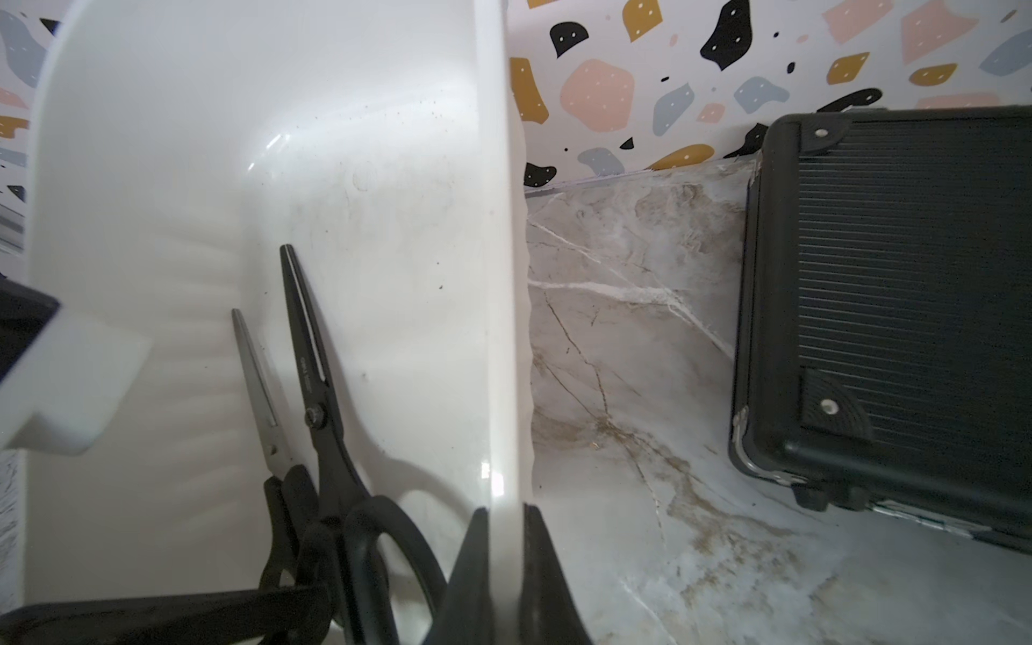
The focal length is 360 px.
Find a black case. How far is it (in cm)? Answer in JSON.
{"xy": [883, 410], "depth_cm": 15.1}
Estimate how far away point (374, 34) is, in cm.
11.5
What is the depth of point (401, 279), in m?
0.134
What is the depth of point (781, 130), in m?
0.224
